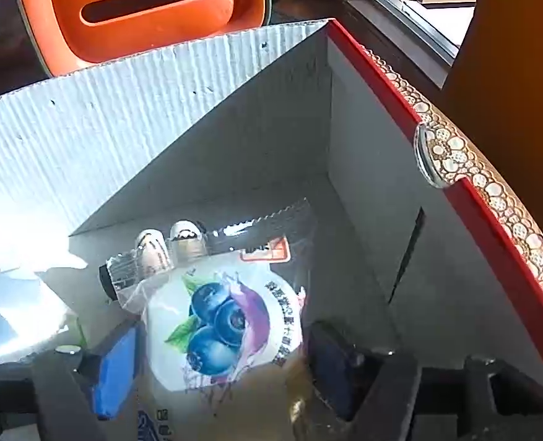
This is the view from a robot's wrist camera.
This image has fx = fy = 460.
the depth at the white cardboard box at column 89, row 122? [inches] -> 8.4 inches
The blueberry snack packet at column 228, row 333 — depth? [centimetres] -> 12.3 centimetres
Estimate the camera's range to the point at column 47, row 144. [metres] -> 0.212 metres
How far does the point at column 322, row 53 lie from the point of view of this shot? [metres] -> 0.220 metres
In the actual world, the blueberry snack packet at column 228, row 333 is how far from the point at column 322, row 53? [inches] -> 6.1 inches
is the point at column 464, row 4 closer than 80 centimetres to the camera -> nope
